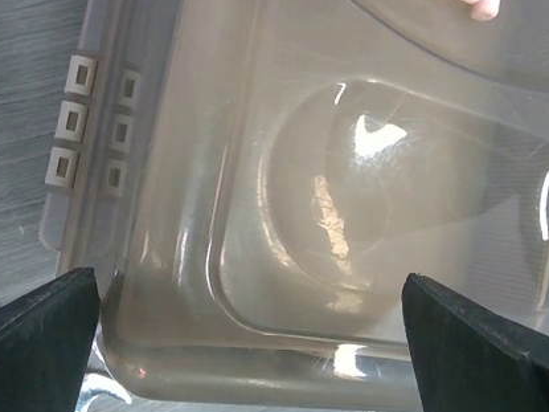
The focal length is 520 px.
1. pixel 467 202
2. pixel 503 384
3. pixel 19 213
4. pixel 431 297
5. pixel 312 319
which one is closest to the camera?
pixel 503 384

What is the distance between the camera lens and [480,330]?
10.0cm

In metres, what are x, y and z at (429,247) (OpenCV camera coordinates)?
(0.054, 0.015, 0.183)

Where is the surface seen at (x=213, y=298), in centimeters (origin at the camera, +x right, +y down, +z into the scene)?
(-1.7, 2.6, 14.2)

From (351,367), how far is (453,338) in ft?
0.154

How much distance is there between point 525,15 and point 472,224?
77mm

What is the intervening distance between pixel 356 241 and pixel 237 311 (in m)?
0.048

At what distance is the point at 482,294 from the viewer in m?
0.192

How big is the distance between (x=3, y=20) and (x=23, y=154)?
0.256 feet

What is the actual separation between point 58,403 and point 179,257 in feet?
0.149

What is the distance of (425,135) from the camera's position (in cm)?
18.0

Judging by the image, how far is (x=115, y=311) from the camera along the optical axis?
13.3 cm

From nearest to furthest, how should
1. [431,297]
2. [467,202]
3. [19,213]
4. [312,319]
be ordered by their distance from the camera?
[431,297] → [312,319] → [467,202] → [19,213]

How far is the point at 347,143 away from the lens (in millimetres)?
167

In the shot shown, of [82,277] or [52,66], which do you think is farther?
[52,66]

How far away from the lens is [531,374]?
82 millimetres

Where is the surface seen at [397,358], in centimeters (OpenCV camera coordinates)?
(3.8, 4.7, 16.1)

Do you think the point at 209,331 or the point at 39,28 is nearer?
the point at 209,331

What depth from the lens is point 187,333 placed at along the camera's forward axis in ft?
0.450

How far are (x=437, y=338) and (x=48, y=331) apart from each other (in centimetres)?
8.9

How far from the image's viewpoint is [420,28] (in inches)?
6.93

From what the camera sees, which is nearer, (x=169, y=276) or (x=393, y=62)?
(x=169, y=276)

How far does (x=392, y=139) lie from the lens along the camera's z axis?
0.573 ft
